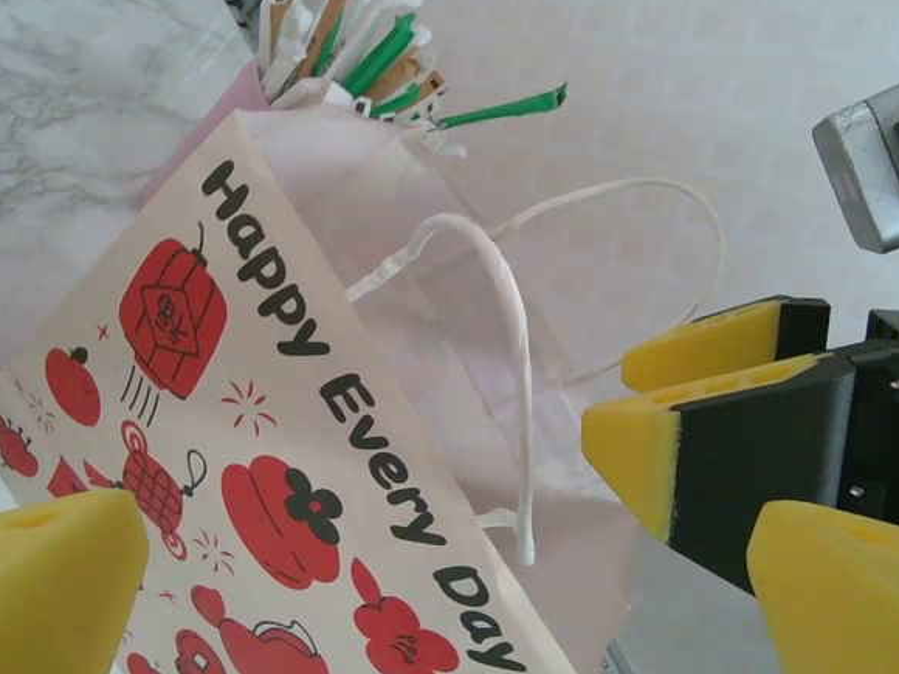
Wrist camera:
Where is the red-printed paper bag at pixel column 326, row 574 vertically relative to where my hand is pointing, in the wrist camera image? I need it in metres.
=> Down 0.113 m
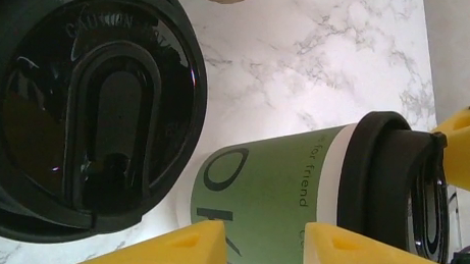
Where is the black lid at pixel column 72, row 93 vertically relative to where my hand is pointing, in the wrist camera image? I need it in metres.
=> Up 0.028 m
